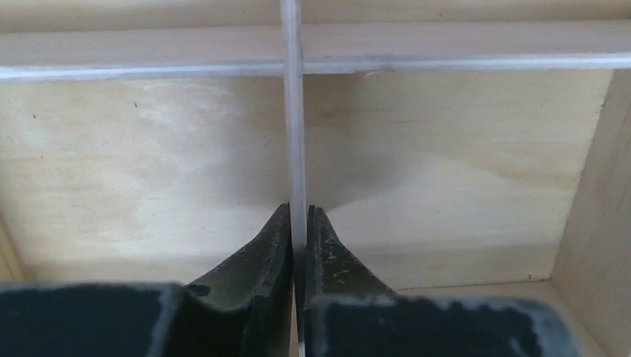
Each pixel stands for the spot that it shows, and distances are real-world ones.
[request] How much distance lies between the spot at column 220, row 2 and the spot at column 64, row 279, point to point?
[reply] 12.5 cm
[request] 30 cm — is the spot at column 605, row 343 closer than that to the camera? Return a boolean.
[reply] True
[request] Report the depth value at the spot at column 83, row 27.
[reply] 12.2 cm
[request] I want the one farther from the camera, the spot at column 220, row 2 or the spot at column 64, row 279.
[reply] The spot at column 64, row 279
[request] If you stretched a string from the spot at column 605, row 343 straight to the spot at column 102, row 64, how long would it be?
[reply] 18.0 cm
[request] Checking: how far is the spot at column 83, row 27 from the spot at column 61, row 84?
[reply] 2.0 cm
